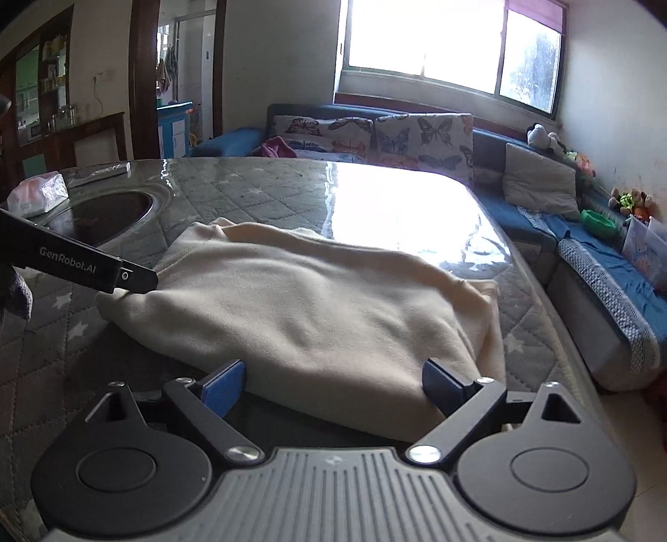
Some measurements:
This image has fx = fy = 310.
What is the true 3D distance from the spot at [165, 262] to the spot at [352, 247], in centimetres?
approx 15.2 cm
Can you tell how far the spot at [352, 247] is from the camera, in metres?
Depth: 0.251 m.
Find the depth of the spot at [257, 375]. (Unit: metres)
Roughly 0.152 m.
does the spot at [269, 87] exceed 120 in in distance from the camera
No
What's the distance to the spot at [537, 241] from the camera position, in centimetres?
About 129.8 cm.
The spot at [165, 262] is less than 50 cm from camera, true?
Yes
